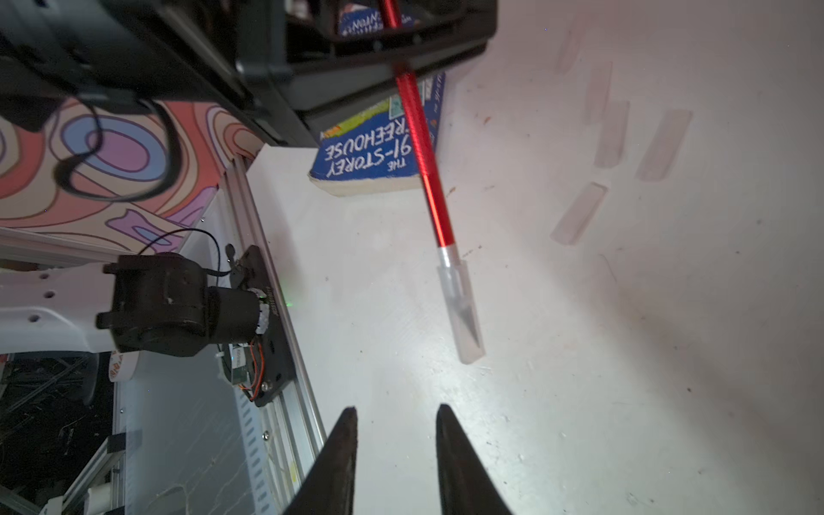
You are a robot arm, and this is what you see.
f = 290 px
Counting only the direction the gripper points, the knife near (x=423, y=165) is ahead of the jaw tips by 5.5 cm.
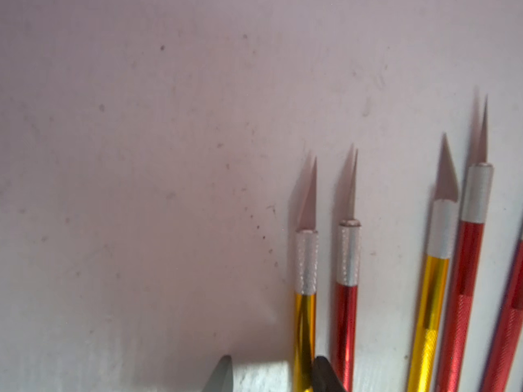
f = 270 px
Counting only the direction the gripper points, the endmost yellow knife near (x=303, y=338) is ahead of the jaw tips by 0.8 cm.
